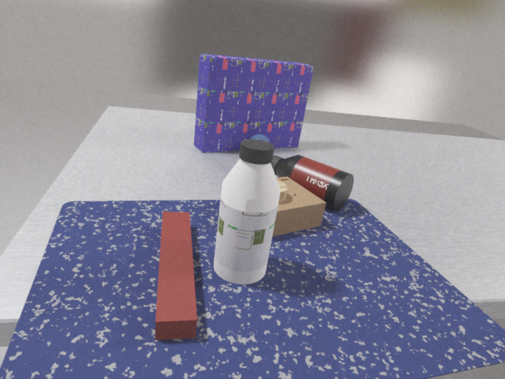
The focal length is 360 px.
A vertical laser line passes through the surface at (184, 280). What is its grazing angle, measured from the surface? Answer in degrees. 90°.
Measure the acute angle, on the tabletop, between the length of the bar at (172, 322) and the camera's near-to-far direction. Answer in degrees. 15°.
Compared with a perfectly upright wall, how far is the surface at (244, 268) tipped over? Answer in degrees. 1°.
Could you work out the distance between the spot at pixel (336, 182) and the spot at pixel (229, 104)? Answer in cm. 27.0 cm.
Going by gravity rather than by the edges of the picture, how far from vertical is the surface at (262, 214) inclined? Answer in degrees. 1°.
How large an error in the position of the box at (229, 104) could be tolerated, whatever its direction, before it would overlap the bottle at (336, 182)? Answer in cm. 13.8 cm.
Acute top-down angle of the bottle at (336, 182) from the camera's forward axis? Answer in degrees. 54°.
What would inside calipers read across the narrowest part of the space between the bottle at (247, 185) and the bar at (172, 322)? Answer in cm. 2.3 cm.
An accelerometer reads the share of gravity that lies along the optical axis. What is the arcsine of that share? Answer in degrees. 24°.
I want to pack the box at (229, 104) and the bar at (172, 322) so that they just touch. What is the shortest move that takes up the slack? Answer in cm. 26.4 cm.
